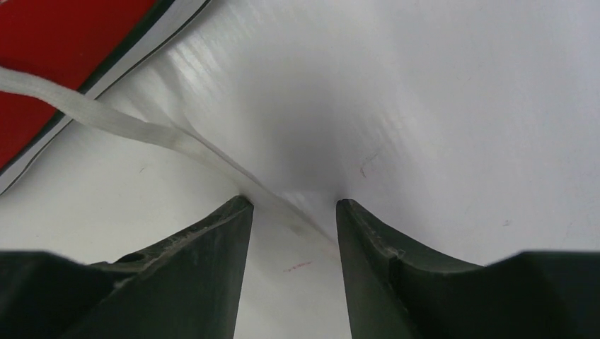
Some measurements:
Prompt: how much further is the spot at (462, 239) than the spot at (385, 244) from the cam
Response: 7.5 centimetres

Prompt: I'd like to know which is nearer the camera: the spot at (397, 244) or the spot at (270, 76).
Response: the spot at (397, 244)

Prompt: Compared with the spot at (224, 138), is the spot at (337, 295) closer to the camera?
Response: no

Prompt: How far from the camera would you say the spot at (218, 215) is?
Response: 11.9 centimetres

